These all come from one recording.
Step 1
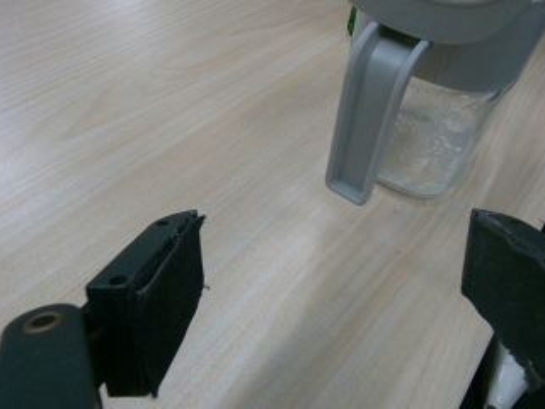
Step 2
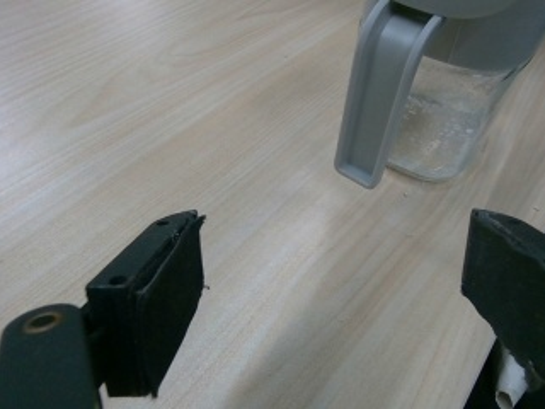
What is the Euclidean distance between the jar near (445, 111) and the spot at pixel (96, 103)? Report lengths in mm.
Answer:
Around 201 millimetres.
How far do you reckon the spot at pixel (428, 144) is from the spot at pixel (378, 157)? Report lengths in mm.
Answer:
Around 42 millimetres.
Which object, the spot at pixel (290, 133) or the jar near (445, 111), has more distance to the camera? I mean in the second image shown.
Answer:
The spot at pixel (290, 133).
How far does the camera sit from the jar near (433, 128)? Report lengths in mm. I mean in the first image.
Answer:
Around 159 millimetres.
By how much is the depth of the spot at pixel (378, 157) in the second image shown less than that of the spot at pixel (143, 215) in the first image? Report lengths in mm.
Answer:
39 millimetres.
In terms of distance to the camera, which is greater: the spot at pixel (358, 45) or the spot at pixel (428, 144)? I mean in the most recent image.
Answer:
The spot at pixel (428, 144).
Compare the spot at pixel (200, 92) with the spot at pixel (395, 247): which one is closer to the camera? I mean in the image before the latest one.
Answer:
The spot at pixel (395, 247).
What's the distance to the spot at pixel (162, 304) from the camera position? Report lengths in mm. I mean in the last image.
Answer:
Around 75 millimetres.
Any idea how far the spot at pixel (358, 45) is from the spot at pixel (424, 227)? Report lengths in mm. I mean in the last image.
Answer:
Around 93 millimetres.
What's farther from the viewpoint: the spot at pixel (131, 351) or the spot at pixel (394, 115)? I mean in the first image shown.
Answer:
The spot at pixel (394, 115).
